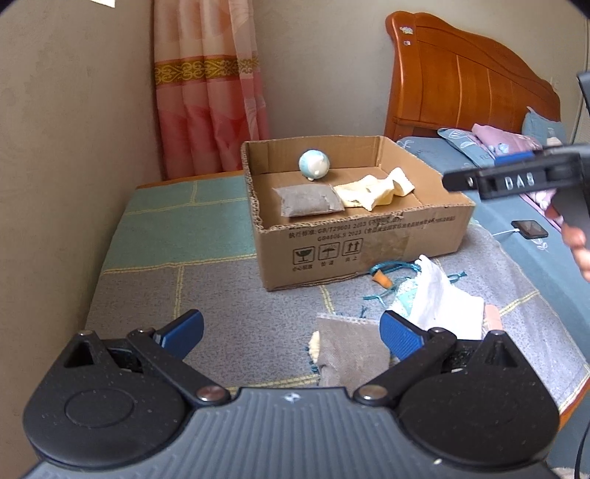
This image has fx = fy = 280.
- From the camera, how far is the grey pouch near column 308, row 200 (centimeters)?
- About 33.0 cm from the camera.
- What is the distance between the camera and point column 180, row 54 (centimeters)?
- 53.6 cm.
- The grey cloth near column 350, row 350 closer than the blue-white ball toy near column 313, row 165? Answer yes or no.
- yes
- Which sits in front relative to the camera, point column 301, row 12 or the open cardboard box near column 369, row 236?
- the open cardboard box near column 369, row 236
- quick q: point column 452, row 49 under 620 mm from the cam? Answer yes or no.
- no
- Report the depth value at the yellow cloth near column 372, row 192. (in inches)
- I'd estimate 13.3 in.
